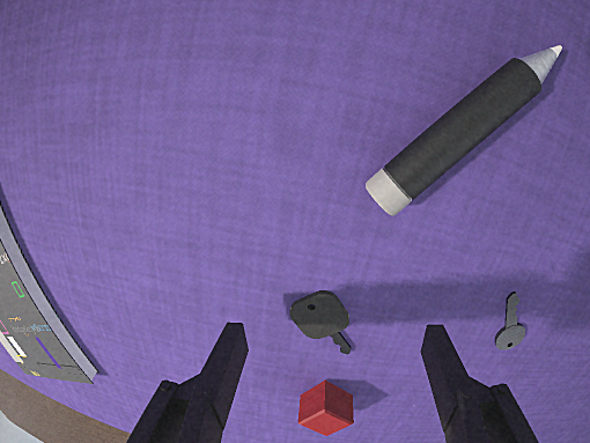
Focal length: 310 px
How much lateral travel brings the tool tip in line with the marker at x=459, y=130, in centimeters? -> Close to 4.5 centimeters right.
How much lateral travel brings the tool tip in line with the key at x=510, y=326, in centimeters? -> Close to 10.8 centimeters right.
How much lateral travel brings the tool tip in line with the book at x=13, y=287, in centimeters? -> Close to 24.0 centimeters left.
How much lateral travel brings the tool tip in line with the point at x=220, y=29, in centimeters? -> Close to 4.5 centimeters left.
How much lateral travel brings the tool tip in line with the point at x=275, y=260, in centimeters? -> Close to 2.8 centimeters left.
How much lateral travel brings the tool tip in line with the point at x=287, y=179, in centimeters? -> Close to 2.0 centimeters left.
